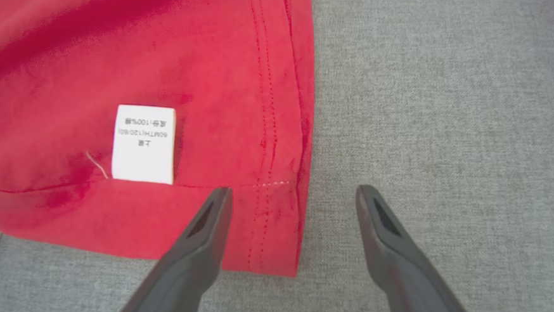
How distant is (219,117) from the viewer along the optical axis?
149 mm

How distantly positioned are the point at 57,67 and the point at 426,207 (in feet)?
0.598

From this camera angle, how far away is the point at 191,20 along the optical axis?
16.6 cm

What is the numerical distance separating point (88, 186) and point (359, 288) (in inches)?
5.00

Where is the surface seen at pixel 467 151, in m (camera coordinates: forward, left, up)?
(0.131, -0.085, 0.003)

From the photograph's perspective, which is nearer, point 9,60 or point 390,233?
point 390,233

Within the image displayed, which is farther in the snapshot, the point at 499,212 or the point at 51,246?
the point at 51,246

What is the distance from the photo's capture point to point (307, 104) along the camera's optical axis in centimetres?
14.6

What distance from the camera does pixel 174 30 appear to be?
16.3 cm

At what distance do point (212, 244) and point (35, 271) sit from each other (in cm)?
10.6

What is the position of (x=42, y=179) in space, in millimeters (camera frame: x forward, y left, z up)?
(141, 103, -11)

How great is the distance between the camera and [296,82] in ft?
0.494

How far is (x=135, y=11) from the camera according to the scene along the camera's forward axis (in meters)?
0.160

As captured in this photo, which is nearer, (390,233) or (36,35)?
(390,233)

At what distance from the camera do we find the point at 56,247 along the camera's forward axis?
141mm

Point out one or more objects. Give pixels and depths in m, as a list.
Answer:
- garment [57, 49]: 0.156 m

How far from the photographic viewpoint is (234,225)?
0.417ft

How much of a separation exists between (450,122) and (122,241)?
0.511 feet
